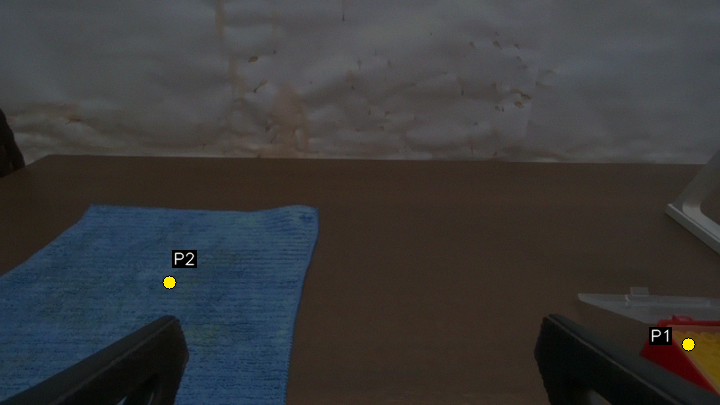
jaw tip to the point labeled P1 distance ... 0.27m
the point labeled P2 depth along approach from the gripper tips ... 0.20m
